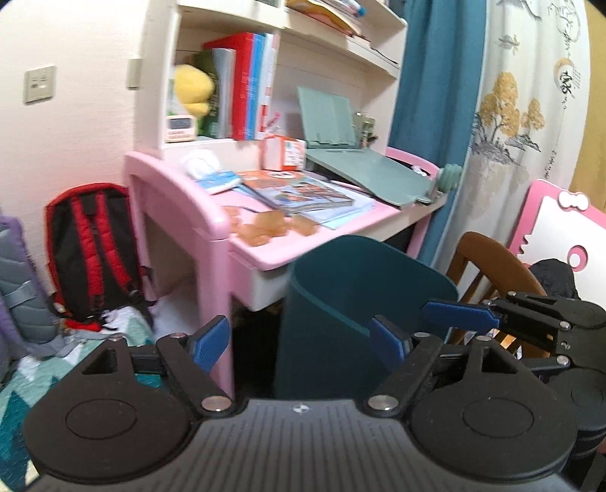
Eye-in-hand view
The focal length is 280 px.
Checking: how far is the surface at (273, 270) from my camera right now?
Somewhere near 15 inches.
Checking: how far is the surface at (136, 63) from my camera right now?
Somewhere near 21 inches.
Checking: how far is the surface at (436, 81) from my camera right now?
Somewhere near 39 inches.
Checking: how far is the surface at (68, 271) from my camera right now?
Somewhere near 21 inches.
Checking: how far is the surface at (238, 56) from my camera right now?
Somewhere near 21 inches.
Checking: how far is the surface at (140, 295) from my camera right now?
Somewhere near 28 inches.
